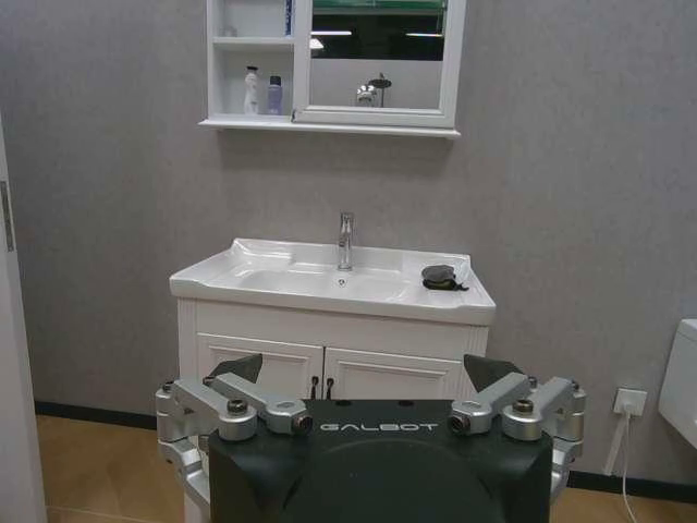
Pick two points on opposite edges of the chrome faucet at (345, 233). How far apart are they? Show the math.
Actual size ≈ 18.2 cm
Edge pixels: (344, 270), (346, 213)
Apparent size = √((346 − 344)² + (270 − 213)²) = 57 px
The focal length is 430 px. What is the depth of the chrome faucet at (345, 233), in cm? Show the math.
Distance from the camera = focal length × actual size ÷ apparent size = 430 × 18.2 ÷ 57 = 137.3 cm
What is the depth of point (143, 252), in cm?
149.9
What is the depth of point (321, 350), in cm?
100.3
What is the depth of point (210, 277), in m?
1.081
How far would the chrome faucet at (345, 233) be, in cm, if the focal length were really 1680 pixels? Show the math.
Distance from the camera = focal length × actual size ÷ apparent size = 1680 × 18.2 ÷ 57 = 536.4 cm
